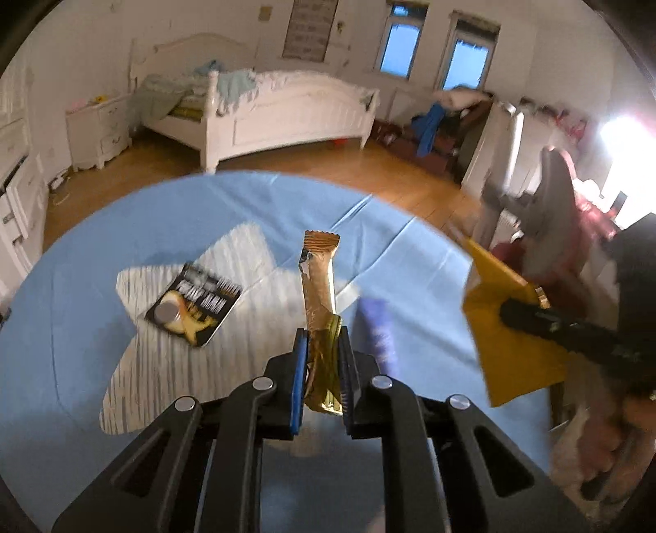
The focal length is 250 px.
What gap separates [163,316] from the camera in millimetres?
160

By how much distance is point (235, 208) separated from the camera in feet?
0.880

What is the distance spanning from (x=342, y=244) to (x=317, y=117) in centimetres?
193.3

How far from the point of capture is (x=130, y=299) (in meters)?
0.161

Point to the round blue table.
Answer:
(75, 451)

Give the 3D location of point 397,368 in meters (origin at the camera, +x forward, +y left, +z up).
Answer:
(0.172, -0.056, -0.070)

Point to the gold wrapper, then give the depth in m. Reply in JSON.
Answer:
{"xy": [322, 282], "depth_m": 0.136}

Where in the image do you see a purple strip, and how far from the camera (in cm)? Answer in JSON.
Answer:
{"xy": [377, 328], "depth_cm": 19.6}

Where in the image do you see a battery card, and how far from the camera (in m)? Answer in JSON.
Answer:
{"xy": [194, 306], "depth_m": 0.173}

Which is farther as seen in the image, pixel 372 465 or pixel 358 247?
pixel 358 247

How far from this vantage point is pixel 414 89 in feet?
8.359

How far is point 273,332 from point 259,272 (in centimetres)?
6.1

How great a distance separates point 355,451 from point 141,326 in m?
0.169

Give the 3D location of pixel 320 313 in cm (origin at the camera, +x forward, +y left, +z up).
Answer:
(12.6, 0.1, -2.0)

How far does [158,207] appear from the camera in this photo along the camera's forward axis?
24.2cm

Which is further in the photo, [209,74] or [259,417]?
[209,74]

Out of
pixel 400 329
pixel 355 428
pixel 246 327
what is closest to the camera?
pixel 355 428

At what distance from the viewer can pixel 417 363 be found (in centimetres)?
17.7

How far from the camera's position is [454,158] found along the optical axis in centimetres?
234.8

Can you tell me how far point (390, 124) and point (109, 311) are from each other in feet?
11.468

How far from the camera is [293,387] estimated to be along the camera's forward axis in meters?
0.078
